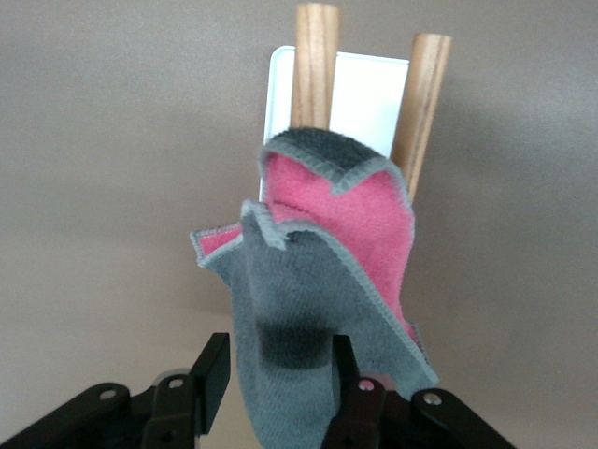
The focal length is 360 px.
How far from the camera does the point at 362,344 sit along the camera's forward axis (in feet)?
0.534

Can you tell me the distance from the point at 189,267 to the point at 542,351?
0.310m

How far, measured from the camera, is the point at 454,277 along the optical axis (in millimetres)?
291

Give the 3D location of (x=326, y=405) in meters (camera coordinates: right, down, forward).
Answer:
(0.012, 0.083, 0.170)

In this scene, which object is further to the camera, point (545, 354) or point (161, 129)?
point (545, 354)

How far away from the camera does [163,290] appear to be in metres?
0.310

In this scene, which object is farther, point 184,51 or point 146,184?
point 146,184

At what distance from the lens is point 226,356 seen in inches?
6.22

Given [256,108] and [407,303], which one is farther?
[407,303]

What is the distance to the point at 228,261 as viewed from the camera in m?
0.230

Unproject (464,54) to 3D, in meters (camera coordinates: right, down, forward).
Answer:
(0.107, -0.114, 0.236)

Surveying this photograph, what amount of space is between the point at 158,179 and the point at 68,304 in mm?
151

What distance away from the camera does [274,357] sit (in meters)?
0.157

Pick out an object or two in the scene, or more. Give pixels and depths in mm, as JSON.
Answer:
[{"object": "cloth", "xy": [318, 281], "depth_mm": 140}]

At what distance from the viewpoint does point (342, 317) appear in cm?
15.0

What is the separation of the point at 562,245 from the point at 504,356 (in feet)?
0.355

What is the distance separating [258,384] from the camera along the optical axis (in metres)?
0.171

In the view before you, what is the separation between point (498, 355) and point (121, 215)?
0.340 m
